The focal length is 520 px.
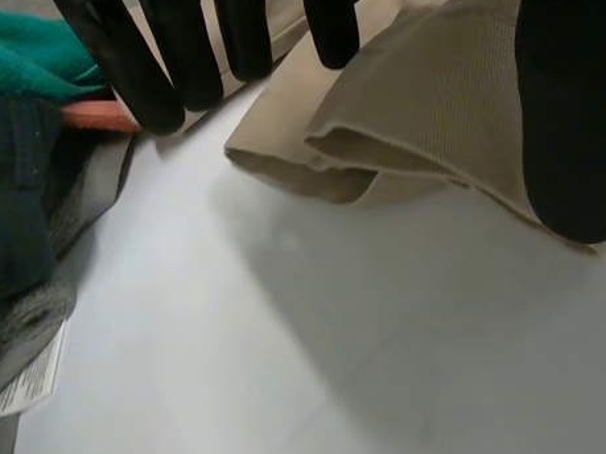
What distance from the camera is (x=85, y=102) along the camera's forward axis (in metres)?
0.322

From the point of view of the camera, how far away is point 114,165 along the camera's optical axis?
0.327 meters

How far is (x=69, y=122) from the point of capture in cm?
31.5

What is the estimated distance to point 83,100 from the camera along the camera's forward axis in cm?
32.5

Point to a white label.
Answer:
[28, 380]

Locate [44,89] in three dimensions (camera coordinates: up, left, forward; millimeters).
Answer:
(79, 147, 296)

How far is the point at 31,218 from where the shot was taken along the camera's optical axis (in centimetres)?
25.7

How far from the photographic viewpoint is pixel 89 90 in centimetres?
32.6

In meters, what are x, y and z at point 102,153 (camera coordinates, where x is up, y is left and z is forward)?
(0.046, 0.126, 0.328)

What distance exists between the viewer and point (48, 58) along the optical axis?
0.322 metres

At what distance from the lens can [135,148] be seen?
331 millimetres
